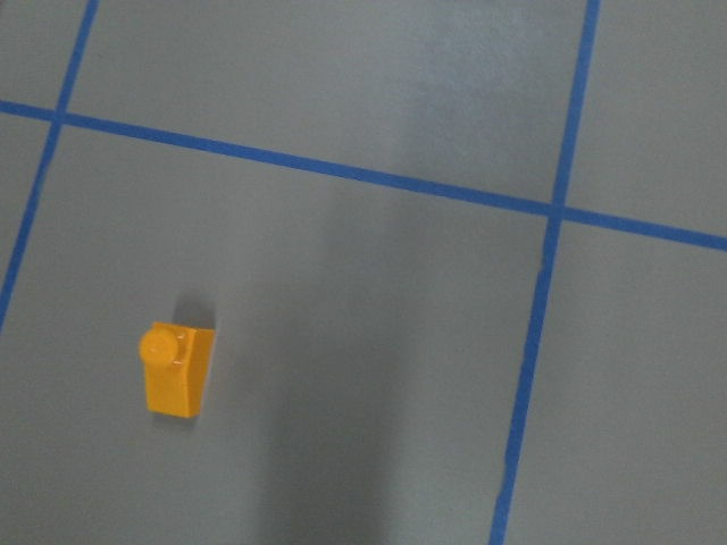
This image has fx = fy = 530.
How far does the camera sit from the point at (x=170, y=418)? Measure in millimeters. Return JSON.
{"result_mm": 399}

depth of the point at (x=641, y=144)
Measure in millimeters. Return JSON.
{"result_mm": 396}

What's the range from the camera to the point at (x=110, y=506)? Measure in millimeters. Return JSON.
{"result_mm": 393}

